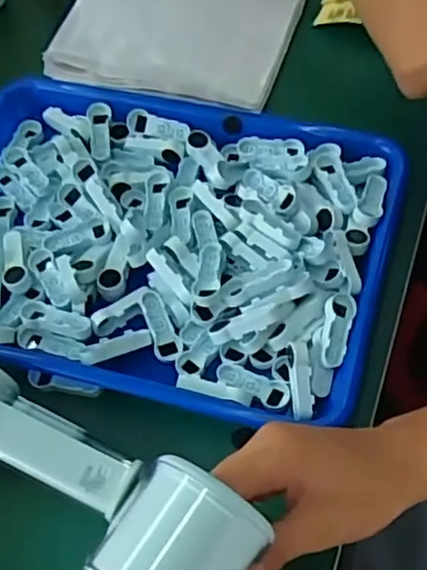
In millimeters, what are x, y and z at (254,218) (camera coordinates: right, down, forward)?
(28, -43, 453)

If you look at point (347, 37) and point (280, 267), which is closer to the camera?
point (280, 267)

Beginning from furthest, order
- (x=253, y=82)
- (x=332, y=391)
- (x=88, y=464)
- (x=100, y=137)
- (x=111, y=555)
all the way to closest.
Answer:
(x=253, y=82) → (x=100, y=137) → (x=332, y=391) → (x=88, y=464) → (x=111, y=555)

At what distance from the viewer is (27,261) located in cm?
46.4

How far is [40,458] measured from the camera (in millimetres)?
369

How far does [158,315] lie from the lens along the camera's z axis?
0.440m

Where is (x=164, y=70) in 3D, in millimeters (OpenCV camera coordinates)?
(-41, -174, 579)

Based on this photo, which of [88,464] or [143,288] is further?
[143,288]

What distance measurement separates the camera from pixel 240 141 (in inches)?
20.18

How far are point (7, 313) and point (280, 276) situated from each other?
0.625 feet

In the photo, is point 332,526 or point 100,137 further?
point 100,137

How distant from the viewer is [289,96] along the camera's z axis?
1.976ft

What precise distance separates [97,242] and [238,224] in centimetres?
10.2

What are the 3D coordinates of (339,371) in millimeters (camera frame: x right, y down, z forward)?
(82, 57, 412)

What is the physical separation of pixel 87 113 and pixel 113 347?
8.16 inches

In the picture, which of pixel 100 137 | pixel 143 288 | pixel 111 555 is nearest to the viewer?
pixel 111 555

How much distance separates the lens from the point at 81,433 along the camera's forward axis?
38.2cm

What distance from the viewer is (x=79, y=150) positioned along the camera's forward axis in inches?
20.21

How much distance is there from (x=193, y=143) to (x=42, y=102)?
0.131 meters

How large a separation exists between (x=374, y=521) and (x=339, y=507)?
0.026m

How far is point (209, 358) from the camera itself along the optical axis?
428 millimetres

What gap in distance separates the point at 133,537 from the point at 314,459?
0.100 meters

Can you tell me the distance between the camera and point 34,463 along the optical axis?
369 millimetres
